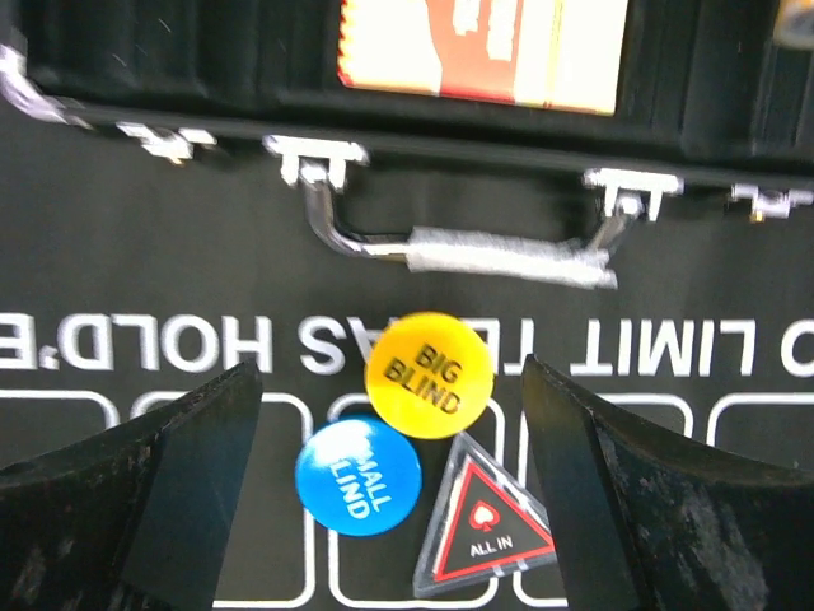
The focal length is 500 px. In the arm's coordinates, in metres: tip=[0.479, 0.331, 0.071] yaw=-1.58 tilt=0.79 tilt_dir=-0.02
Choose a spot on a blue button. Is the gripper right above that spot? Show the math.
Blue button: pixel (358, 476)
Going straight down, the gripper lands at: (393, 349)
Offset right in the image ≈ -0.016 m
Offset up in the image ≈ -0.051 m
Image right, in the arm's axes = (cos(yaw), sin(yaw)) = (cos(-1.58), sin(-1.58)) = (-0.009, -1.000)
Image up, in the arm's axes = (-sin(yaw), cos(yaw)) = (1.000, -0.009)
Move = offset right × image right + offset up × image up = -0.016 × (-0.009, -1.000) + (-0.051) × (1.000, -0.009) = (-0.051, 0.016) m
New position = tip + move = (0.479, 0.331) + (-0.051, 0.016) = (0.428, 0.347) m
Distance to move = √((-0.051)² + 0.016²) = 0.053 m
Lined up (within 0.02 m)? 0.053 ≥ 0.02, so no
